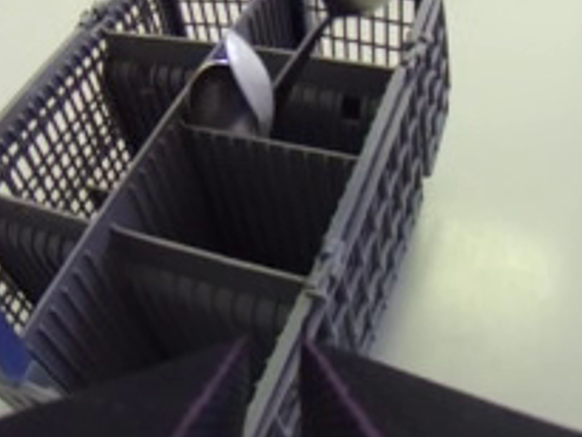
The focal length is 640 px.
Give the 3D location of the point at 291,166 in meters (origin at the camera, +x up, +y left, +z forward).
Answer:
(0.019, 0.000, 0.235)

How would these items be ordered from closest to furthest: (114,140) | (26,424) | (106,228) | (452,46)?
(26,424)
(106,228)
(114,140)
(452,46)

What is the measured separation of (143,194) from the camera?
22.9cm

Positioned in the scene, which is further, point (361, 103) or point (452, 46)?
point (452, 46)

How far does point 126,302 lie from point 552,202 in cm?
22.8

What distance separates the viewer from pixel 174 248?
0.208 meters

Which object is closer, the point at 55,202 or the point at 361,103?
the point at 361,103

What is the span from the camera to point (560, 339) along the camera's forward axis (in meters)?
0.279

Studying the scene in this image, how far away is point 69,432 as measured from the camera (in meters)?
0.057

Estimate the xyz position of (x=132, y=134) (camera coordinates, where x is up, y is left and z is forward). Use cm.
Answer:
(4.0, 7.7, 30.5)

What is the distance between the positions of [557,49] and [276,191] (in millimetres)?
268

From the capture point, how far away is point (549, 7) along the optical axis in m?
0.438

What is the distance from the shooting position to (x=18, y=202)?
23.1cm

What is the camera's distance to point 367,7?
0.156m

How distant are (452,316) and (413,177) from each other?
75 mm

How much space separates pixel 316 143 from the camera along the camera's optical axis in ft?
0.880

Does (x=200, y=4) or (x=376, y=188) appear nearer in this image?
(x=376, y=188)

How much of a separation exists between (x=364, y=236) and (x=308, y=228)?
42mm

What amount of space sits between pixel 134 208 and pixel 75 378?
64mm

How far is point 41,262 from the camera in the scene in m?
0.233

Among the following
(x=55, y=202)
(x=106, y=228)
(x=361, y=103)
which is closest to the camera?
(x=106, y=228)

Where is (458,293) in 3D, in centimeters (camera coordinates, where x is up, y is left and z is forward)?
(-3.7, -8.0, 30.1)

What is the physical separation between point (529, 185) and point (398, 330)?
0.115 meters
